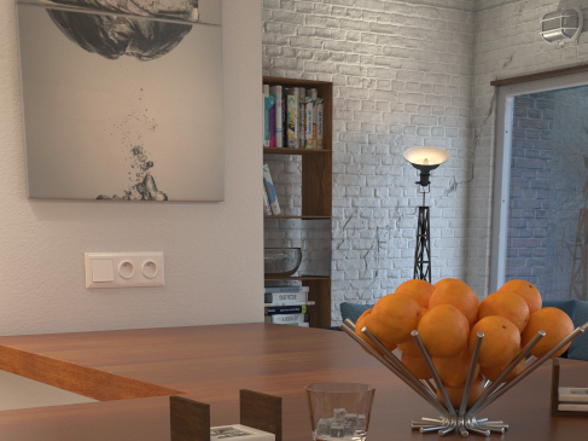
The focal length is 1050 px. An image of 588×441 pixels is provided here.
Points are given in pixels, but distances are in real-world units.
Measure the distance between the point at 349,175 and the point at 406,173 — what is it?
524 millimetres

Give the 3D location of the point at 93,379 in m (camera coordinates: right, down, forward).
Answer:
(-0.45, 0.35, 2.35)

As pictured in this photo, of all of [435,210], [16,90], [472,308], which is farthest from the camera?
[435,210]

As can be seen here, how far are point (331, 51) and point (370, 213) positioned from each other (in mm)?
1136

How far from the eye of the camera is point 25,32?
3207 mm

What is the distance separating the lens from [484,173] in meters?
8.44

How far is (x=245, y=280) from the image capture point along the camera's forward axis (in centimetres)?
361

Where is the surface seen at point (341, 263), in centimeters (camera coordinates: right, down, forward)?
(35, 31, 792)

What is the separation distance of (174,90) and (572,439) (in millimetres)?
2227

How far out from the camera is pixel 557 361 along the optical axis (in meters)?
1.73

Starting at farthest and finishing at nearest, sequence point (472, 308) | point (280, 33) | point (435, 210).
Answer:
point (435, 210)
point (280, 33)
point (472, 308)

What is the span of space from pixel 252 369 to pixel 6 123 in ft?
4.19

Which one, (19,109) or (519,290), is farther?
(19,109)

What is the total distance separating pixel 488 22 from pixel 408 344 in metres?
7.26

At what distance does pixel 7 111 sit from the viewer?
3192 mm

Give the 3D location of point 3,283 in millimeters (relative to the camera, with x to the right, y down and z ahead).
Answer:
(-858, 180, 3158)

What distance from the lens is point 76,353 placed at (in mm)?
2655

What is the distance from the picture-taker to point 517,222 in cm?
826

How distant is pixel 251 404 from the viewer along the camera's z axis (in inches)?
54.8

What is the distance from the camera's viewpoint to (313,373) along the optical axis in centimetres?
223

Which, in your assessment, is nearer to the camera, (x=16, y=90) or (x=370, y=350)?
(x=370, y=350)

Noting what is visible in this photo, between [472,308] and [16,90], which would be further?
[16,90]

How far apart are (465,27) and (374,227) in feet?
5.45
